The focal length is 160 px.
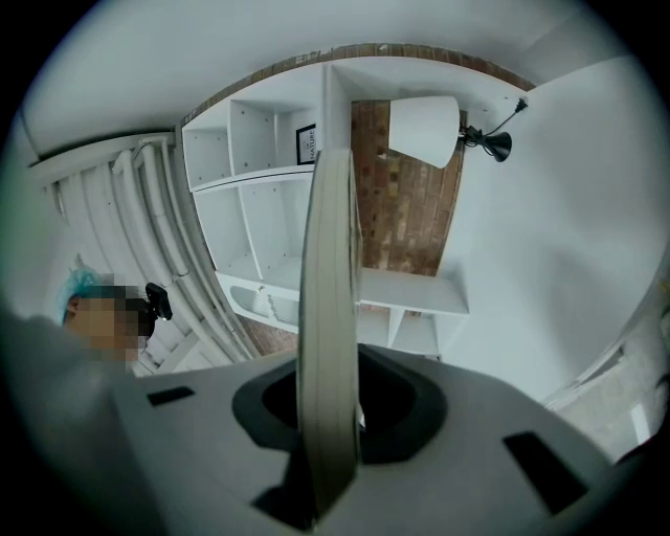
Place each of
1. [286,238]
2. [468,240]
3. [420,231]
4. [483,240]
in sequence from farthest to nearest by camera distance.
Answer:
1. [286,238]
2. [420,231]
3. [468,240]
4. [483,240]

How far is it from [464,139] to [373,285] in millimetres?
584

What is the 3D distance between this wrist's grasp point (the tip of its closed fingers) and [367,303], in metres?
0.451

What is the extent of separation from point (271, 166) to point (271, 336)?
162.2 centimetres

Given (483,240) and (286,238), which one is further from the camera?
(286,238)

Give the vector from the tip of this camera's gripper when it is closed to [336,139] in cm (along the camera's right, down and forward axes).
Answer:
(0.1, -40.3, 26.5)

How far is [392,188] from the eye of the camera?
1.977 feet

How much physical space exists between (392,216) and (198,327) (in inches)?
68.70

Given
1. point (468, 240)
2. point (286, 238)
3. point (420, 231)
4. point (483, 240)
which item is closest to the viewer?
point (483, 240)

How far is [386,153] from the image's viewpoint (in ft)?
1.765

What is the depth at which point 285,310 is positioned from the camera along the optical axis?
689 millimetres

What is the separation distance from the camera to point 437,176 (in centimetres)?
52.4

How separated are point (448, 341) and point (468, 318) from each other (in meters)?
0.157

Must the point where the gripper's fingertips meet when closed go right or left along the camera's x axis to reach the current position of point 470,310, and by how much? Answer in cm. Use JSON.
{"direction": "right", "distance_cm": 47.1}

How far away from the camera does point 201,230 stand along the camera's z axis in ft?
3.539

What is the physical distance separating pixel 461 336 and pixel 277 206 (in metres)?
0.924

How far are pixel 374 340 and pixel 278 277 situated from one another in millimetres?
510

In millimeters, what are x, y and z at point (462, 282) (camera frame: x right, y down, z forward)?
(495, 68, 538)

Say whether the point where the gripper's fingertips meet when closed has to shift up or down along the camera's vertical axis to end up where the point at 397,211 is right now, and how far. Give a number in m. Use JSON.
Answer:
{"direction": "up", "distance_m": 0.285}

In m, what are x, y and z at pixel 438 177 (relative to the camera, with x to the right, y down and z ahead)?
(0.399, -0.354, 0.525)

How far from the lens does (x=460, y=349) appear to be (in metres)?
0.460

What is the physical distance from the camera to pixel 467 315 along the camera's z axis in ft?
1.487

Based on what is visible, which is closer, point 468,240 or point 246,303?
point 468,240

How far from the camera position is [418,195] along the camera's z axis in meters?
0.584

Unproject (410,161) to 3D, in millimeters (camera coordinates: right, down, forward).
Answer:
(286, -412, 529)

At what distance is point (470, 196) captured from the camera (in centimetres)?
45.6

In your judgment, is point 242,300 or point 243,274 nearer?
point 243,274
